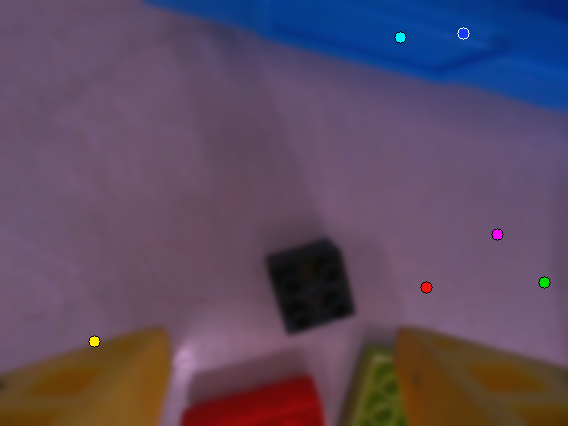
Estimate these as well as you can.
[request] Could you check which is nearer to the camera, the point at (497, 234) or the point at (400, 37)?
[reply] the point at (400, 37)
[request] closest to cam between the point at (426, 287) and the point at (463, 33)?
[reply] the point at (463, 33)
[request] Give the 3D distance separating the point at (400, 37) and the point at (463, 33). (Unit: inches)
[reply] 0.7 in
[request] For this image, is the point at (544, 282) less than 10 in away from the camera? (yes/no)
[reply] yes
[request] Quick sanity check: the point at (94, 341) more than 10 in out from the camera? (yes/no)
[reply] no
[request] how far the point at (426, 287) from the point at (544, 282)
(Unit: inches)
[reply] 2.6 in
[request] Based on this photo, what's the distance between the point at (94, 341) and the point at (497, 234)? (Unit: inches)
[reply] 7.9 in
